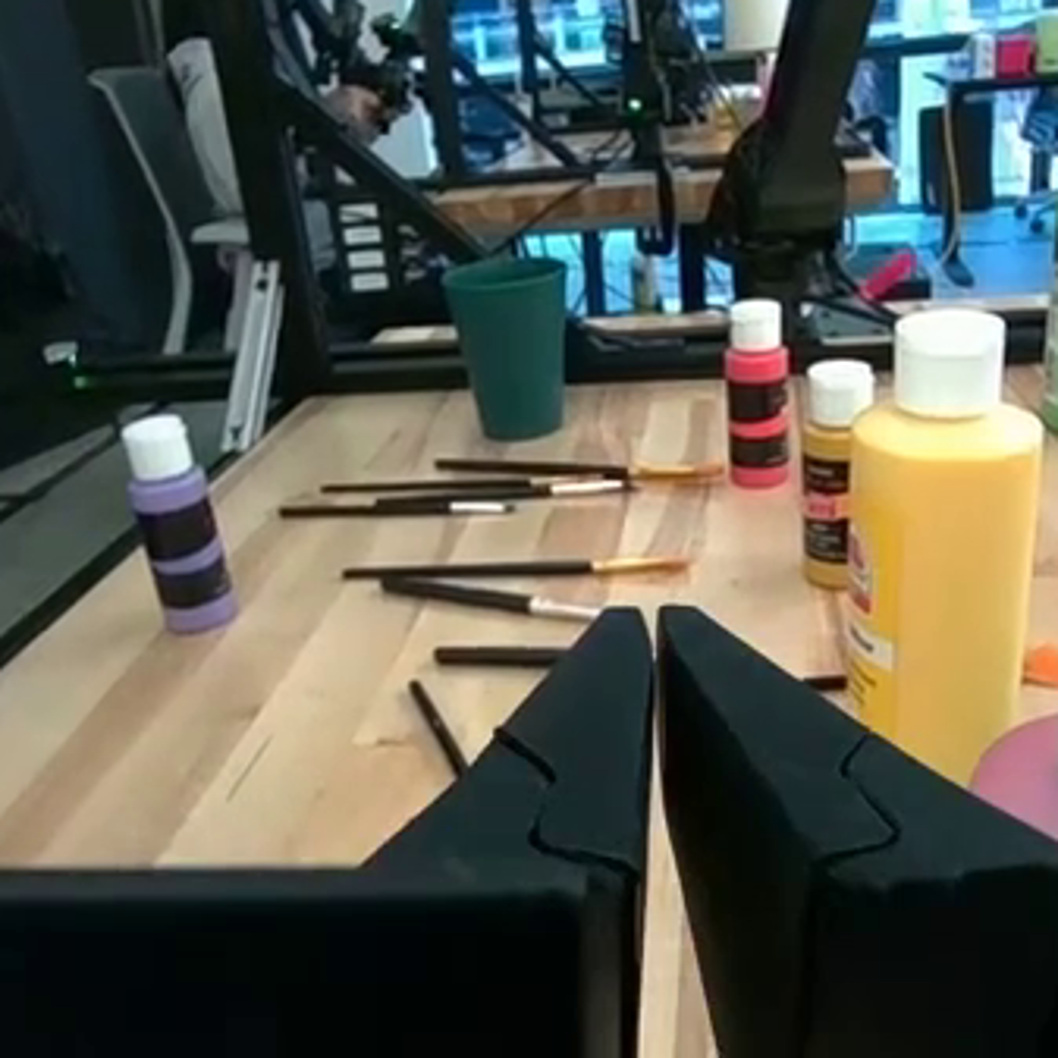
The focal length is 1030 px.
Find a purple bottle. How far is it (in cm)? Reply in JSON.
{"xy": [171, 481], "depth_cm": 45.7}
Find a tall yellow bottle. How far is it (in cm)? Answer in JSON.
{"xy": [949, 447], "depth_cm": 25.9}
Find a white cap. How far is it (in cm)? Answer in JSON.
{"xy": [949, 337], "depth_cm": 26.0}
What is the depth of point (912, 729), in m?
0.292
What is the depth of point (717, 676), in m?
0.088
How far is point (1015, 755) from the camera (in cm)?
14.6
